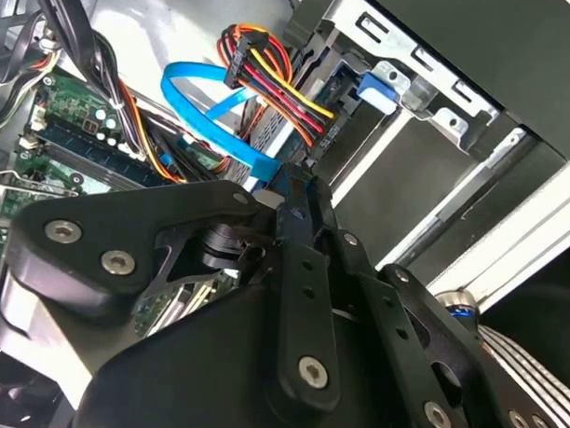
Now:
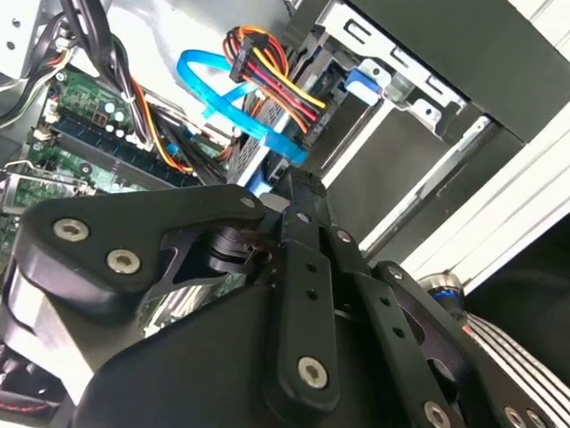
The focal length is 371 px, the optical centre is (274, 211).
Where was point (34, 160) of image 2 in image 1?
[22, 170]
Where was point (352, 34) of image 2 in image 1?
[366, 30]
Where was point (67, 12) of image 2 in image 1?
[44, 10]
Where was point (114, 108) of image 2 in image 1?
[105, 115]
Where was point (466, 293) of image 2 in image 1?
[481, 311]
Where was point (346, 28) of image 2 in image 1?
[359, 23]
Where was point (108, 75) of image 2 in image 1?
[94, 80]
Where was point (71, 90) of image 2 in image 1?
[59, 96]
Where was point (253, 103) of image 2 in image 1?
[255, 109]
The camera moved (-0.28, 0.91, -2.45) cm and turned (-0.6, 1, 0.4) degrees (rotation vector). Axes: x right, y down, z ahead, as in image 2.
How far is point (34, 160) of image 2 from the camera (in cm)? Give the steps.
In image 1: (22, 170)
Lens distortion: small
With the camera's turn undone = (22, 170) rotated by (0.6, -1, -0.4) degrees = (12, 167)
Shift in x = 12 − 34 = -22 px
Pixels from centre = 12 − 274 = -262 px
Depth = (focal length × move right − pixels from centre × move ahead) ÷ shift = (371 × (-0.28) − (-262) × (-2.45)) ÷ (-22) = (-103.88 − 641.9) ÷ (-22) = -745.78 ÷ (-22) = 33.9 cm
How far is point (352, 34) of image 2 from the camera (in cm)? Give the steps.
In image 1: (366, 30)
Lens distortion: small
With the camera's turn undone = (366, 30) rotated by (0.6, -1, -0.4) degrees = (358, 25)
Shift in y = 25 − 34 = -9 px, too small to triangulate
Estimated depth ≈ 15.3 cm
